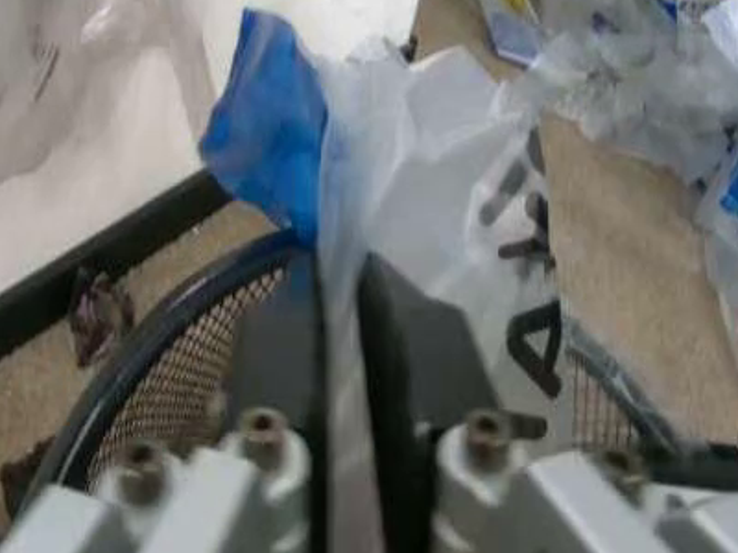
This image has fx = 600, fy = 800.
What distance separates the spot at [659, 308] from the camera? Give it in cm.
It's 73.5 cm away.
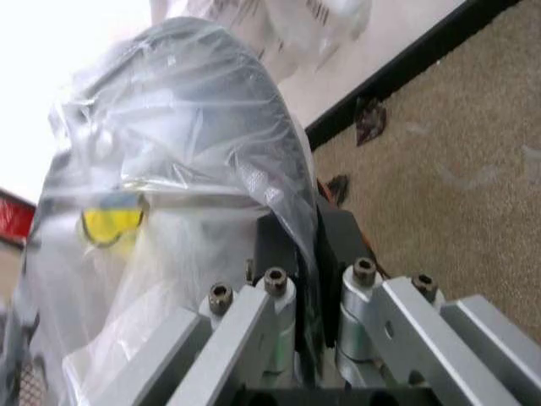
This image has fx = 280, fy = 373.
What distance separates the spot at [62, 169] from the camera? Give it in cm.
It's 16.7 cm away.
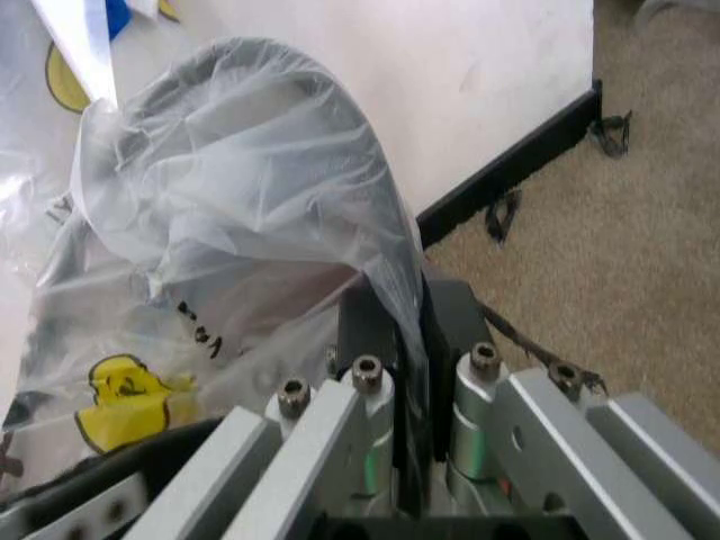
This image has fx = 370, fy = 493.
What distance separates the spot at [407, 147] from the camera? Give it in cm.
It's 47.4 cm away.
